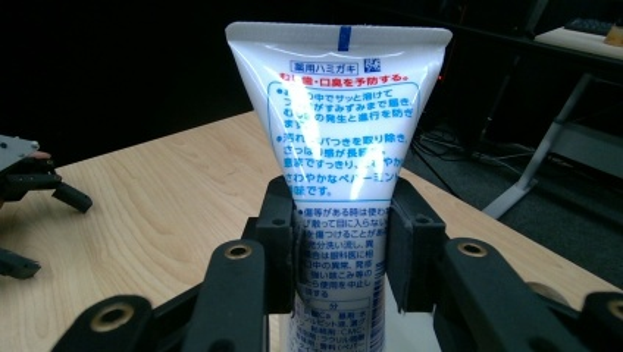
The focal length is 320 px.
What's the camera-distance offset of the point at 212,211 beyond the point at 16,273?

~4.2 inches

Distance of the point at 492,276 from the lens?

~2.3 inches

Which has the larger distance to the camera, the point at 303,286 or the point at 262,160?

the point at 262,160

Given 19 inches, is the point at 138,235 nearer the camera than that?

yes

